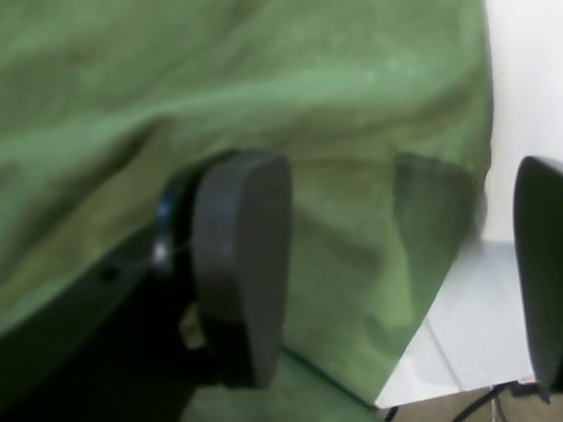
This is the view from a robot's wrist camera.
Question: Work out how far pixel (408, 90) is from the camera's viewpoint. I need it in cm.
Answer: ~16.3 centimeters

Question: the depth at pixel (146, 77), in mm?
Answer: ~188 millimeters

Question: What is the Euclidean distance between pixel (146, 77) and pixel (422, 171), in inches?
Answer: ~3.7 inches

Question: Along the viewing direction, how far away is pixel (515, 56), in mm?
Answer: ~156 millimeters

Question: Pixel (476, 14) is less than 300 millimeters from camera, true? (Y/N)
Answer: Y

